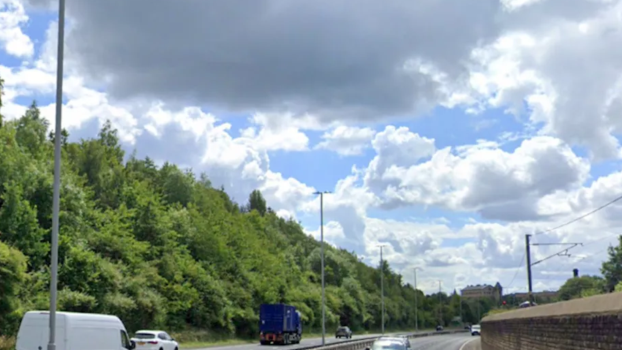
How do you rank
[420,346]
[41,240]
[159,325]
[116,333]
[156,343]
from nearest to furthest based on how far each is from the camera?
[116,333], [156,343], [41,240], [159,325], [420,346]

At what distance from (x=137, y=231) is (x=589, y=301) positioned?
6086cm

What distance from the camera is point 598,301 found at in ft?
46.5

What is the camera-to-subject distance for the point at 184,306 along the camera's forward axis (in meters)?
64.1

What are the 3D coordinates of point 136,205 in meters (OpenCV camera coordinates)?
(-18.18, 3.23, 72.35)

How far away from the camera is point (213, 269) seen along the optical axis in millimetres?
77505

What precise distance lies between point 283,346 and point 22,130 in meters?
36.9

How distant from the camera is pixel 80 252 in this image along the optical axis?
5010 centimetres

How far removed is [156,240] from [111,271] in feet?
58.3

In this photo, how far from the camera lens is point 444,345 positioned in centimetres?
7308

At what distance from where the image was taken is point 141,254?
66.0m

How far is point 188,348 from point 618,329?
46.1 meters

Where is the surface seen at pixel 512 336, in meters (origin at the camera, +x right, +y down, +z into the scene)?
(8.57, 6.90, 29.97)

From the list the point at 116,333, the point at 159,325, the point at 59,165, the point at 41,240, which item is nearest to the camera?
the point at 59,165

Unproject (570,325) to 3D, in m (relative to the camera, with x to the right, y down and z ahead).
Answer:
(6.08, 3.52, 16.50)

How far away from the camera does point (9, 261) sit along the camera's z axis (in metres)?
39.5

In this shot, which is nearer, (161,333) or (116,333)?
(116,333)

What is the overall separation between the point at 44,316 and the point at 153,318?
39063 mm

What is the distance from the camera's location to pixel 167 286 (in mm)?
63939

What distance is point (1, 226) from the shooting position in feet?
154

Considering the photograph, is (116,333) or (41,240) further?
(41,240)

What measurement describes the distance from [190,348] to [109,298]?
7309 mm
